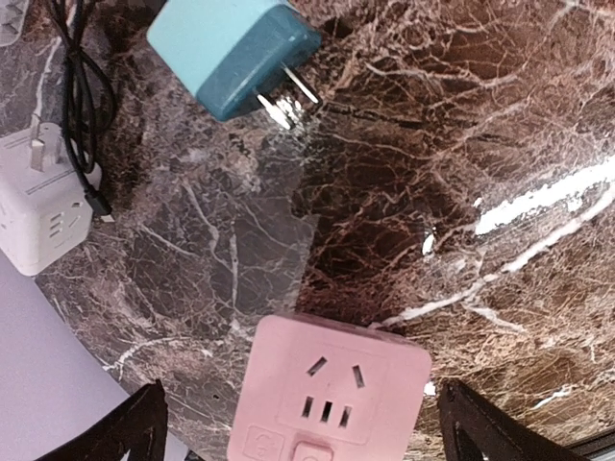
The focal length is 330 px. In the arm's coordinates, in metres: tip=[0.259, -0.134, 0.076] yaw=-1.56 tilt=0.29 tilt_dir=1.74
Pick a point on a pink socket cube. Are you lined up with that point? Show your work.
Pink socket cube: at (332, 391)
Spot straight below the gripper: (311, 395)
Offset right in the picture ≈ 0.006 m
Offset up in the picture ≈ 0.001 m
Picture right, in the arm's axes = (cos(yaw), sin(yaw)) = (cos(-1.56), sin(-1.56)) = (0.011, -1.000)
Picture up, in the arm's axes = (-sin(yaw), cos(yaw)) = (1.000, 0.011)
Move = offset right * picture right + offset up * picture up = 0.006 * (0.011, -1.000) + 0.001 * (1.000, 0.011) = (0.001, -0.006) m
Target = tip + move = (0.259, -0.134) + (0.001, -0.006) = (0.260, -0.140) m
Distance to move = sqrt(0.001^2 + (-0.006)^2) = 0.006 m
Lined up (within 0.02 m)? 0.006 < 0.02, so yes
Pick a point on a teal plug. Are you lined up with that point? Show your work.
Teal plug: at (232, 50)
Spot straight below the gripper: (311, 395)
Offset right in the picture ≈ -0.030 m
Offset up in the picture ≈ 0.099 m
Picture right, in the arm's axes = (cos(yaw), sin(yaw)) = (cos(-1.56), sin(-1.56)) = (0.011, -1.000)
Picture up, in the arm's axes = (-sin(yaw), cos(yaw)) = (1.000, 0.011)
Move = offset right * picture right + offset up * picture up = -0.030 * (0.011, -1.000) + 0.099 * (1.000, 0.011) = (0.099, 0.031) m
Target = tip + move = (0.259, -0.134) + (0.099, 0.031) = (0.358, -0.103) m
Distance to move = sqrt(0.099^2 + 0.031^2) = 0.104 m
Lined up (within 0.02 m)? 0.104 >= 0.02, so no
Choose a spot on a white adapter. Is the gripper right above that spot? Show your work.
White adapter: at (45, 213)
Spot straight below the gripper: (311, 395)
Offset right in the picture ≈ -0.129 m
Offset up in the picture ≈ 0.045 m
Picture right, in the arm's axes = (cos(yaw), sin(yaw)) = (cos(-1.56), sin(-1.56)) = (0.011, -1.000)
Picture up, in the arm's axes = (-sin(yaw), cos(yaw)) = (1.000, 0.011)
Move = offset right * picture right + offset up * picture up = -0.129 * (0.011, -1.000) + 0.045 * (1.000, 0.011) = (0.044, 0.129) m
Target = tip + move = (0.259, -0.134) + (0.044, 0.129) = (0.303, -0.005) m
Distance to move = sqrt(0.044^2 + 0.129^2) = 0.136 m
Lined up (within 0.02 m)? 0.136 >= 0.02, so no
